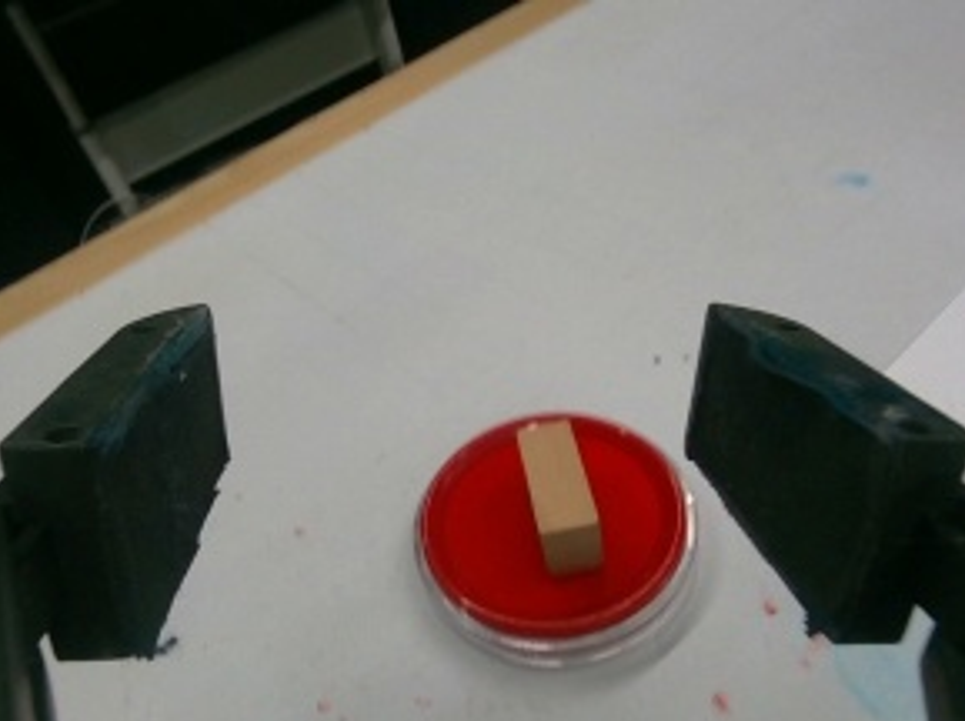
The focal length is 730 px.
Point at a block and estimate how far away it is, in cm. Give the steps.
Location: (555, 499)
Opposite edges: (542, 422), (579, 571)
Apparent size = sqrt((579 - 542)^2 + (571 - 422)^2) = 154 px
Actual size: about 4.1 cm
Distance from the camera = focal length * actual size / apparent size = 730 * 4.1 / 154 = 19.4 cm
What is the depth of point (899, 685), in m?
0.168
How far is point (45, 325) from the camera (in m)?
0.384
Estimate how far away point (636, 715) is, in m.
0.178
